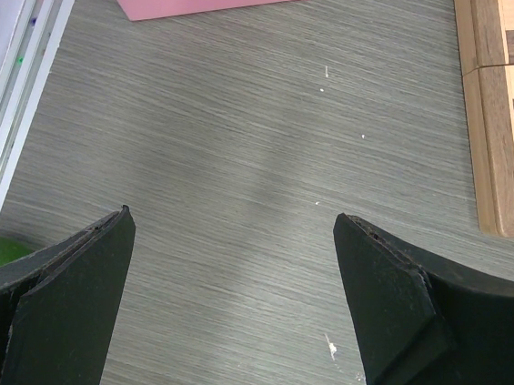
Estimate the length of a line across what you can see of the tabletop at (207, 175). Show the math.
Real size ≈ 41.0 cm
Opposite edges: (15, 175), (471, 175)
Apparent size = 471 - 15 = 456 px
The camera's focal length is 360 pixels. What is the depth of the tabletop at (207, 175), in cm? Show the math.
Depth = focal length · real size / apparent size = 360 · 41.0 / 456 = 32.4 cm
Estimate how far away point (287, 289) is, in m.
0.310
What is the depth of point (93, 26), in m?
0.327
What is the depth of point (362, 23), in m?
0.325
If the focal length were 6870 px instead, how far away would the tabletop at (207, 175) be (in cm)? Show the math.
Depth = focal length · real size / apparent size = 6870 · 41.0 / 456 = 617.7 cm
